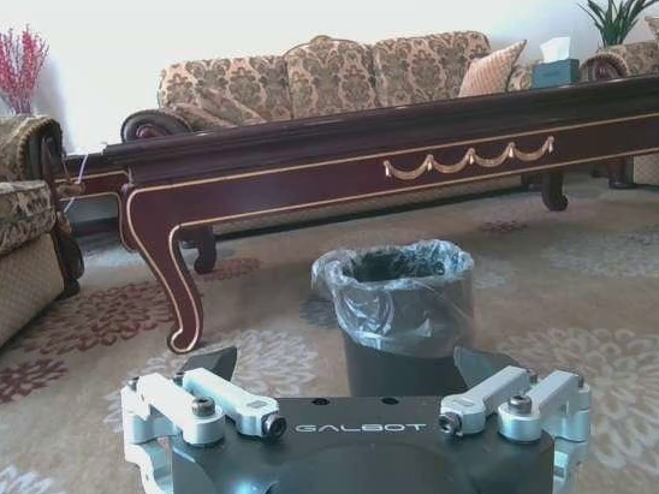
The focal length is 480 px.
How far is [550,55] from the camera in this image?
62.89 inches

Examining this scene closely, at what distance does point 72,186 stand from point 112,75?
52.36 inches

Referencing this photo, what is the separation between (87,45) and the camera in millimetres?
2829

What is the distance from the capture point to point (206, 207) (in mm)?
1088

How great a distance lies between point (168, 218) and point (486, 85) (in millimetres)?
2154

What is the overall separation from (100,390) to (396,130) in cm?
89.4

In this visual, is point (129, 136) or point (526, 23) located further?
point (526, 23)

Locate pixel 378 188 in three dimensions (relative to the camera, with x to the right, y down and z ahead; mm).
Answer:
(119, -144, 1159)

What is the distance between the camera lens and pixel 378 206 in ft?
7.940

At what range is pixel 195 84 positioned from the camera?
2.704 metres

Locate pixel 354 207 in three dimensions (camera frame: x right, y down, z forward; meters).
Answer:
(0.124, -0.200, 2.392)

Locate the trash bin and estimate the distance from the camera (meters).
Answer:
[397,303], 0.670 meters

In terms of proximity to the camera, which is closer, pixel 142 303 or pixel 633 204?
pixel 142 303

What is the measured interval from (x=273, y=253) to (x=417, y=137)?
3.306 ft

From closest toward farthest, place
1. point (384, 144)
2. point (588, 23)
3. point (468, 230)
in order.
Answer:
point (384, 144) < point (468, 230) < point (588, 23)

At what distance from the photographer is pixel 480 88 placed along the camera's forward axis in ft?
8.798

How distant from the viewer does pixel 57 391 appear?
104.7cm

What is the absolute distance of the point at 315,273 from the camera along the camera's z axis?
2.602 ft
